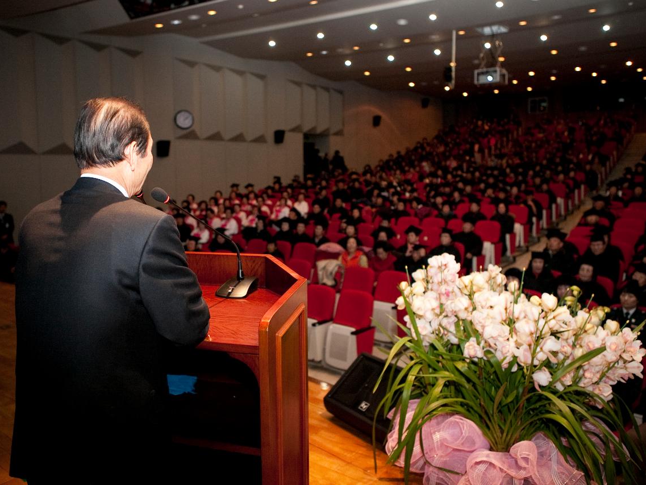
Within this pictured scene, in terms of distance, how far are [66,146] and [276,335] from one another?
10934 millimetres

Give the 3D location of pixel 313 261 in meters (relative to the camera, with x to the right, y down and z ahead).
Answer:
(-0.13, 0.27, 7.45)

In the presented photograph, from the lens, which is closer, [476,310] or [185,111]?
[476,310]

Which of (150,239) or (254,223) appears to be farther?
(254,223)

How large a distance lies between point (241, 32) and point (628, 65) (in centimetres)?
1156

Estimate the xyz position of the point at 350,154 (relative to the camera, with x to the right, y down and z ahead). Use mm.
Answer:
(1054, -3402, 19932)

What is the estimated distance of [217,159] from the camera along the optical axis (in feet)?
47.0

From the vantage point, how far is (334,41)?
12.4 metres

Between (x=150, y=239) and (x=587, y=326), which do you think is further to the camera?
(x=587, y=326)

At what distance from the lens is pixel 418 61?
1451 cm

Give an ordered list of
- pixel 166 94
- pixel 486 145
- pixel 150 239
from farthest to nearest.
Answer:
pixel 486 145
pixel 166 94
pixel 150 239

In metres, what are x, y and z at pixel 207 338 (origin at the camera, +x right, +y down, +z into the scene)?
(-0.30, 0.25, 1.36)

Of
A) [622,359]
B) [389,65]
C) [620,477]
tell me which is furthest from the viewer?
[389,65]

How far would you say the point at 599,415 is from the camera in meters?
1.35

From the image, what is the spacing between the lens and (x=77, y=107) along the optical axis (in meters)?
10.7

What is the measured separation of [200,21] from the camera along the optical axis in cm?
1094

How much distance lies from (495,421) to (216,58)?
14.0 meters

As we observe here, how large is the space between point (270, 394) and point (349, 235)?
6409mm

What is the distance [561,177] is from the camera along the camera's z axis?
12.2 m

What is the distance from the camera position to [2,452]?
8.71ft

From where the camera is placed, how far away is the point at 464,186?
1229 centimetres

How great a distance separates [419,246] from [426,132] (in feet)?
63.4

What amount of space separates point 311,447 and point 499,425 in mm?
1622
